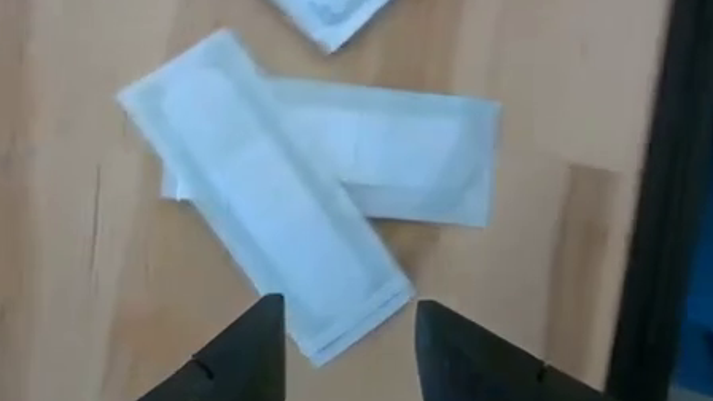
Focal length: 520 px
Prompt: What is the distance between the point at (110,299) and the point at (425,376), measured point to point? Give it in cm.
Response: approximately 8.2 centimetres

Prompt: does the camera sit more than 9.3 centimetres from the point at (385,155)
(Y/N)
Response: Y

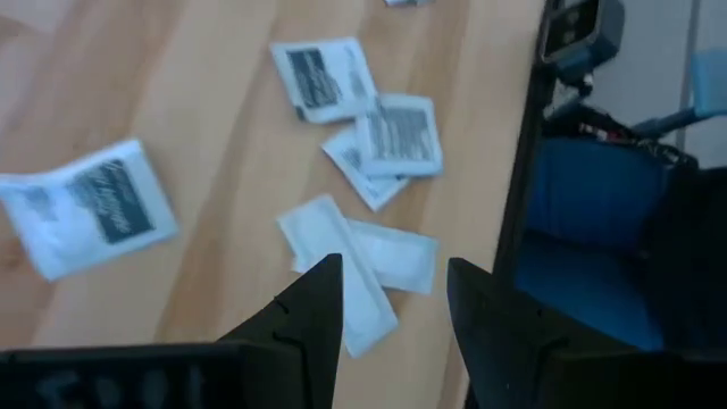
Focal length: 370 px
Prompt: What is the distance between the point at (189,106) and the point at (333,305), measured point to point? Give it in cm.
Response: approximately 15.4 centimetres

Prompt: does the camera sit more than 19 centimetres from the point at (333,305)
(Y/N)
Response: N

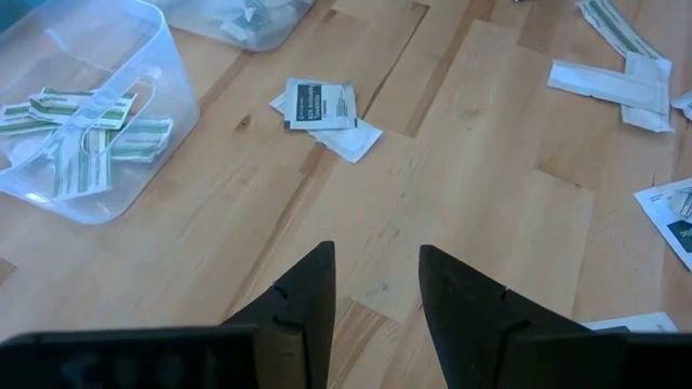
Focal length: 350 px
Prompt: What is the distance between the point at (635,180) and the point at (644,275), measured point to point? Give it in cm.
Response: approximately 7.0 centimetres

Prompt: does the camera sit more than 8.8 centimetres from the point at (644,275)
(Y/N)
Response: Y

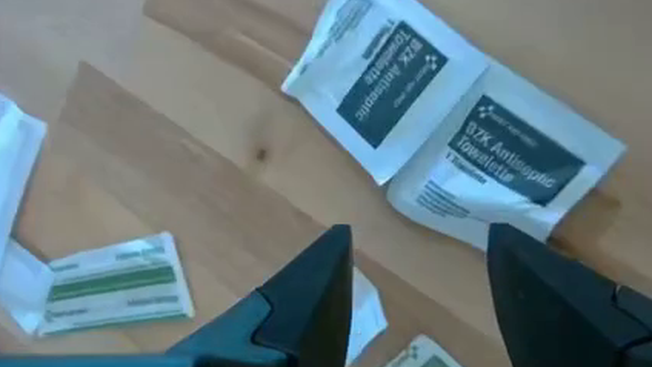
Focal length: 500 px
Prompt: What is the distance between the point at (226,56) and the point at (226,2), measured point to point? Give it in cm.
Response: approximately 1.9 centimetres

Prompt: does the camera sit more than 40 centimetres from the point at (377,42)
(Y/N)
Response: N

